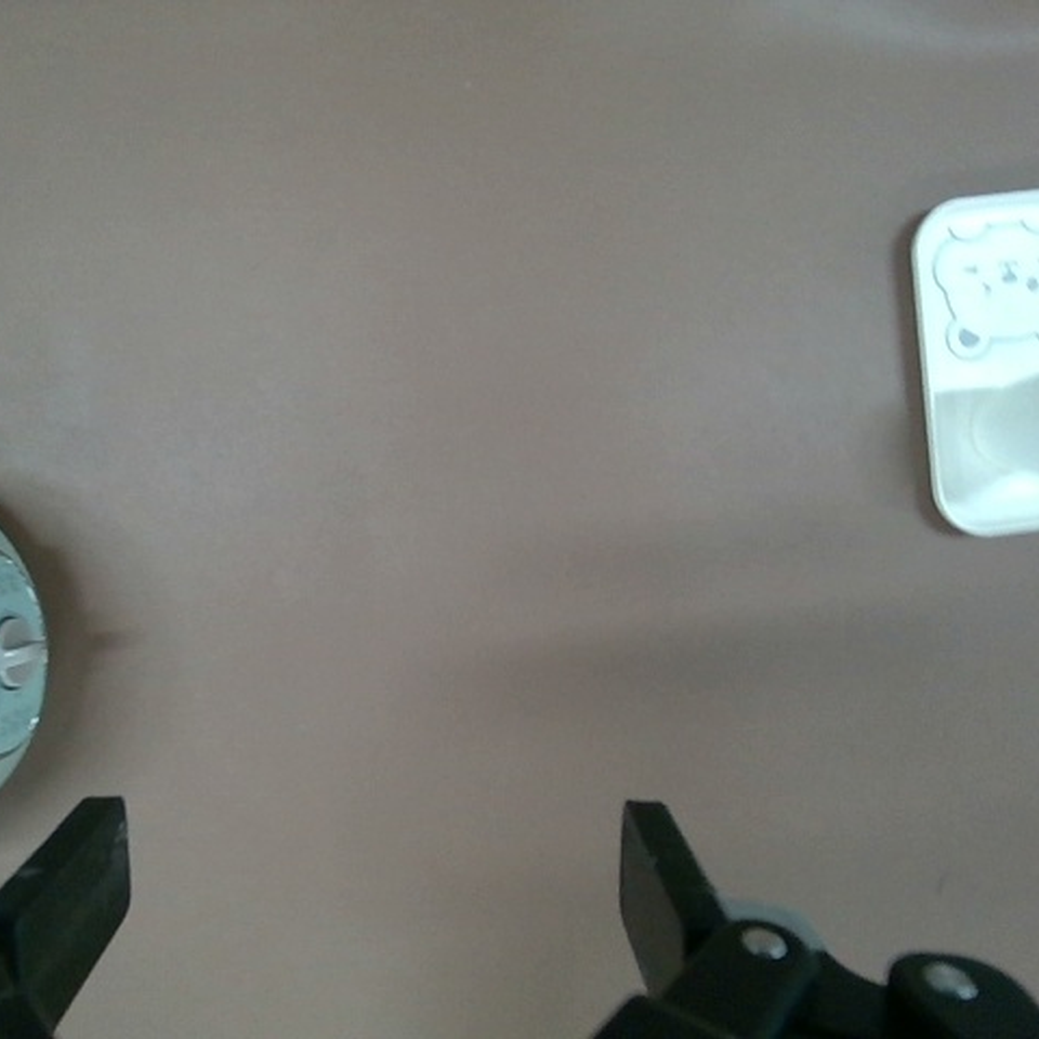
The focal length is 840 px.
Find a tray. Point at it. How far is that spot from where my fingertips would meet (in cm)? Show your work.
Where the fingertips would meet: at (374, 846), depth ≈ 16.4 cm
Tray: at (983, 446), depth ≈ 55.1 cm
Forward = object depth - fingertip depth = 55.1 - 16.4 = 38.7 cm
Right of the fingertips ≈ 37.9 cm
Down from the fingertips ≈ -11.6 cm
Straight-line distance = sqrt(forward^2 + right^2 + down^2) = sqrt(38.7^2 + 37.9^2 + (-11.6)^2) = 55.4 cm
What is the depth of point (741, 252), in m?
0.554
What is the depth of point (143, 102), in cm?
54.0
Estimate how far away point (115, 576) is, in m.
0.552
